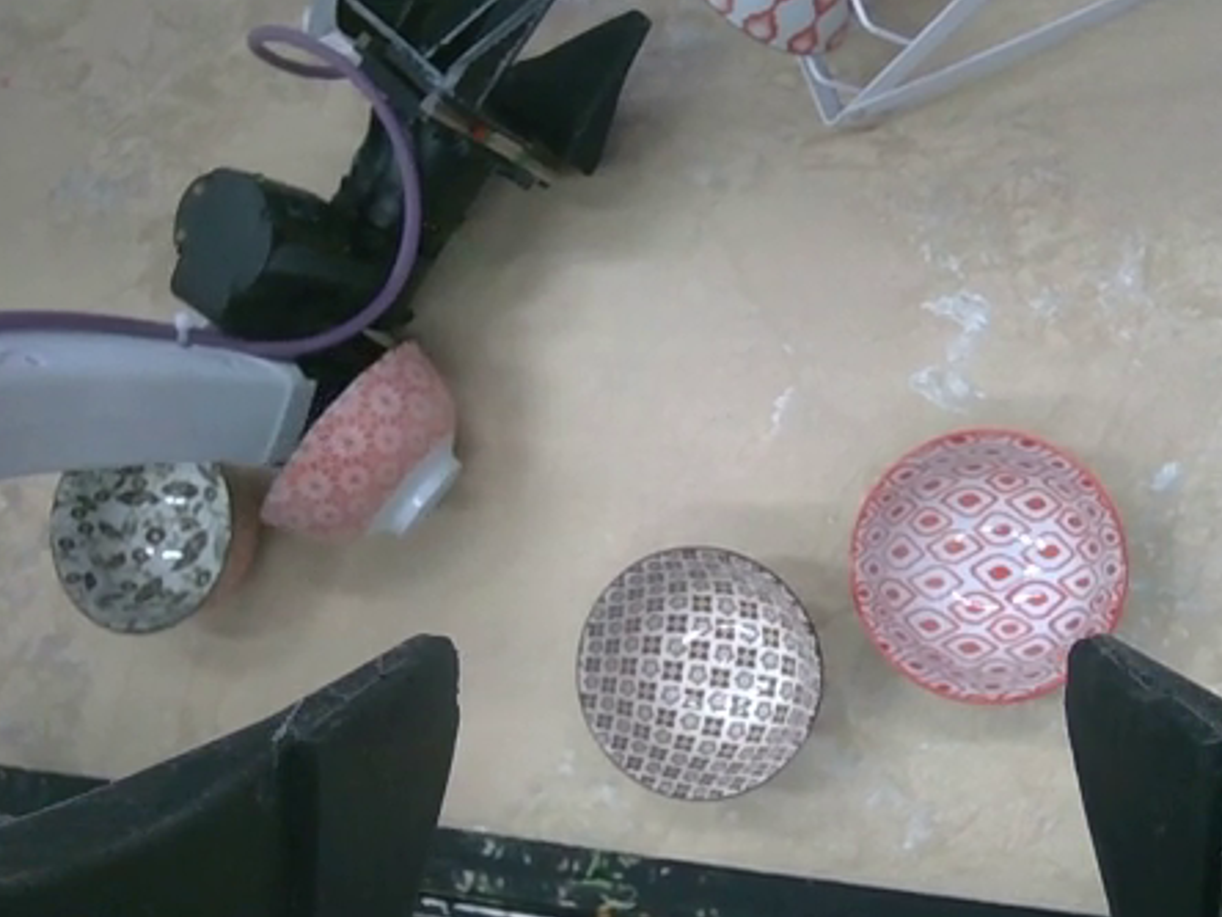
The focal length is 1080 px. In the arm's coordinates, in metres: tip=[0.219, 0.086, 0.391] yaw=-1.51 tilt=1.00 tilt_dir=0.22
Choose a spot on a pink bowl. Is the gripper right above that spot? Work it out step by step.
Pink bowl: pixel (989, 549)
Where the gripper would land: (958, 639)
Error right in the picture ~ 0.015 m
Error up in the picture ~ 0.042 m
Picture right, in the arm's axes = (cos(yaw), sin(yaw)) = (cos(-1.51), sin(-1.51)) = (0.061, -0.998)
Picture up, in the arm's axes = (-sin(yaw), cos(yaw)) = (0.998, 0.061)
Move = error right * picture right + error up * picture up = 0.015 * (0.061, -0.998) + 0.042 * (0.998, 0.061) = (0.043, -0.012) m
Target = tip + move = (0.219, 0.086) + (0.043, -0.012) = (0.262, 0.074) m
Distance to move = sqrt(0.043**2 + (-0.012)**2) = 0.045 m
Lined up (within 0.02 m)? 0.045 >= 0.02, so no
